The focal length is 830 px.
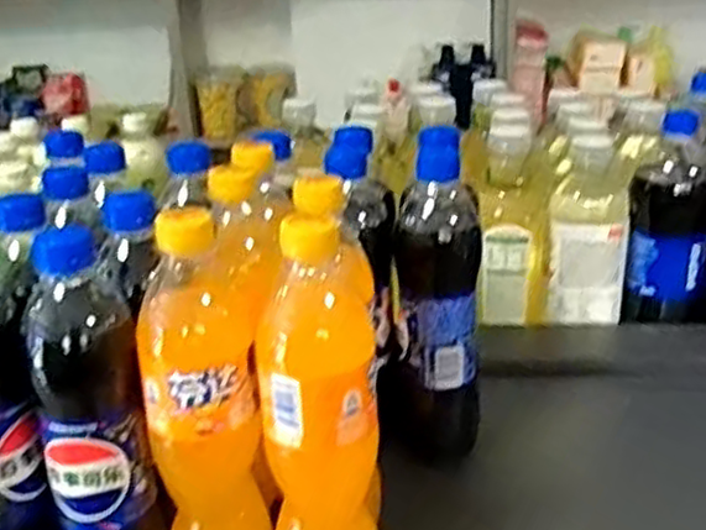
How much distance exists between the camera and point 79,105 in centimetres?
219.0

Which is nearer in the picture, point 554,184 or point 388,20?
point 554,184

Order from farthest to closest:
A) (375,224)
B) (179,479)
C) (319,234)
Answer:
(375,224), (179,479), (319,234)

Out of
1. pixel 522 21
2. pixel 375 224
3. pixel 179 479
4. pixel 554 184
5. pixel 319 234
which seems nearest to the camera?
pixel 319 234

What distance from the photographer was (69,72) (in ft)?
7.03

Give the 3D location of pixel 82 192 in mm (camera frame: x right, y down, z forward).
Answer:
(-182, -49, 556)

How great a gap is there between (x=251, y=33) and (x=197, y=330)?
164.0cm

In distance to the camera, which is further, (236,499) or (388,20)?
(388,20)

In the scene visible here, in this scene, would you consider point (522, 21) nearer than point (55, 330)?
No

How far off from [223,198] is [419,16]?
5.081 ft

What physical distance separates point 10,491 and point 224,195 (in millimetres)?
210

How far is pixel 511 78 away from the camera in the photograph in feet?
6.27

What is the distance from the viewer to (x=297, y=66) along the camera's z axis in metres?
2.04

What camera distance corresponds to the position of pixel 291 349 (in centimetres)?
42.5

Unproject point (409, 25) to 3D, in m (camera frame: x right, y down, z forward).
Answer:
(0.134, -0.567, 1.952)

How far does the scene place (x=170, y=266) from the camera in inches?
16.80

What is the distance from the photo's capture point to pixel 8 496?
0.47 m

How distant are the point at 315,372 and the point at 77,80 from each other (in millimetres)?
1954

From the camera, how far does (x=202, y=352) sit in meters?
0.45

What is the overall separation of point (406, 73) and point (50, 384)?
1.66 m

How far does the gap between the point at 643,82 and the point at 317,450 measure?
1679mm

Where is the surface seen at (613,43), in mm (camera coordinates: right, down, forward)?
(579, -491, 1833)

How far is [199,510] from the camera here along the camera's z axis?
472mm
